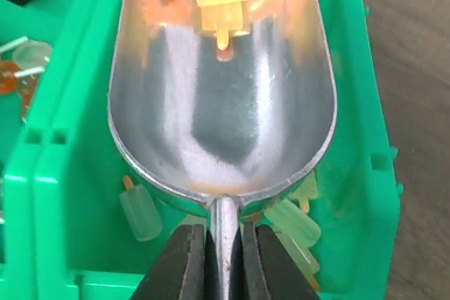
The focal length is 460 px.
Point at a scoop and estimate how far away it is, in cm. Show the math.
Location: (220, 132)
Edges: (119, 148), (325, 148)
Size in the image = 325 - 119 = 206 px
Physical size ~ 4.7 cm
Depth = focal length * physical size / size in the image = 460 * 4.7 / 206 = 10.5 cm
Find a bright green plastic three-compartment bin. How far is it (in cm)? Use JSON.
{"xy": [51, 274], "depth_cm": 15.9}
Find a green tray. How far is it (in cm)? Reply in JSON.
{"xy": [91, 263], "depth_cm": 17.5}
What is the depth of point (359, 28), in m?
0.196
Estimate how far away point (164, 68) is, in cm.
12.2
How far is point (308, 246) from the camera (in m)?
0.207
